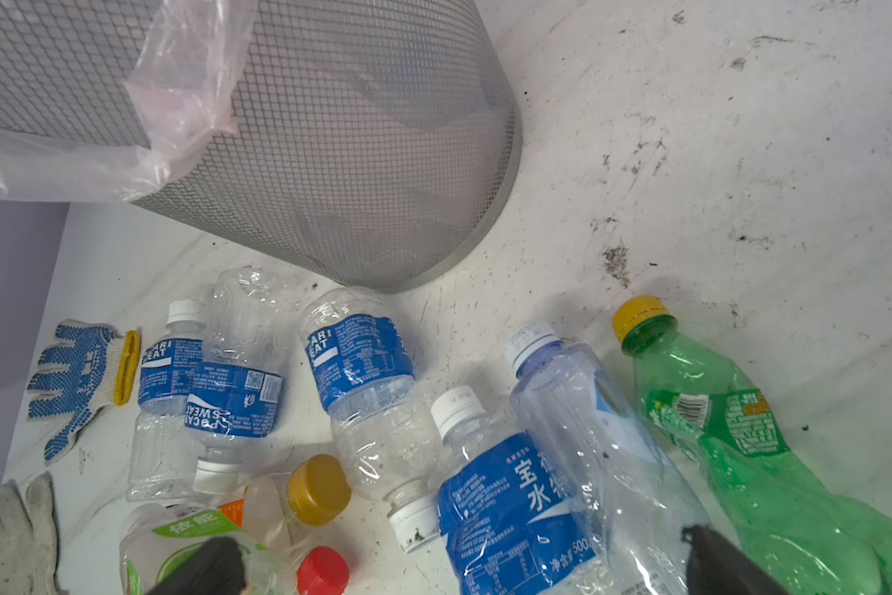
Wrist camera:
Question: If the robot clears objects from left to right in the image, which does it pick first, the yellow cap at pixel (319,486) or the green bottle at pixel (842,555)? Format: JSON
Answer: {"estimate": "the yellow cap"}

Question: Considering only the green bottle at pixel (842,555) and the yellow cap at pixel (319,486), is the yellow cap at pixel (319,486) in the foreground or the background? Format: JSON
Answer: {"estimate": "the background"}

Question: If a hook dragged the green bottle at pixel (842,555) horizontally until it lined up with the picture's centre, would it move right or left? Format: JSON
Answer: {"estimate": "left"}

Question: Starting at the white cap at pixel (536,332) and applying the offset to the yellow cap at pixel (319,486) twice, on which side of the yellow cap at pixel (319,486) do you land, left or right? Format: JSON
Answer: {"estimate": "left"}

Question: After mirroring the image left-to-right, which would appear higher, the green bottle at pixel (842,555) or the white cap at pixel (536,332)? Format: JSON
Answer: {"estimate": "the white cap"}

